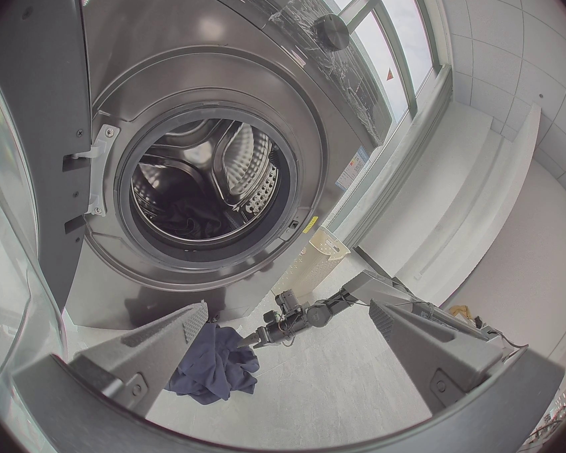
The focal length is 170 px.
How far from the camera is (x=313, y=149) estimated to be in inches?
11.62

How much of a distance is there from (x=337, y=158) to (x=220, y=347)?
1.600 feet

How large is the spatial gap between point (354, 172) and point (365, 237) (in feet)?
7.225

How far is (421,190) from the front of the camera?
6.086ft

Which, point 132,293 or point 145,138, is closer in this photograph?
point 145,138

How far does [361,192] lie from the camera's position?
6.078 feet

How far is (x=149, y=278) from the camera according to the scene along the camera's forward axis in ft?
0.963

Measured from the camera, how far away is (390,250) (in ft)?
6.916

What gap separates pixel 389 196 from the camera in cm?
193.5

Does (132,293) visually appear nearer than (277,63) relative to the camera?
No

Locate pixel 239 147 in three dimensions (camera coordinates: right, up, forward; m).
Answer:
(-0.140, 0.252, 0.515)

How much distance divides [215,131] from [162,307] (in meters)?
0.492

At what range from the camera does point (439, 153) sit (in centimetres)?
166.7

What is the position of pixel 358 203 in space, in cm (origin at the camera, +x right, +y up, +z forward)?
(86.8, 25.7, 188.6)

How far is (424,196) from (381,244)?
0.868 metres

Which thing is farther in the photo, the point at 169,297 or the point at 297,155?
the point at 169,297

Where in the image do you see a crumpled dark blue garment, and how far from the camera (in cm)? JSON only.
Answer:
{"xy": [213, 366], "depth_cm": 28.3}

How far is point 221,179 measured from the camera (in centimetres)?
55.0
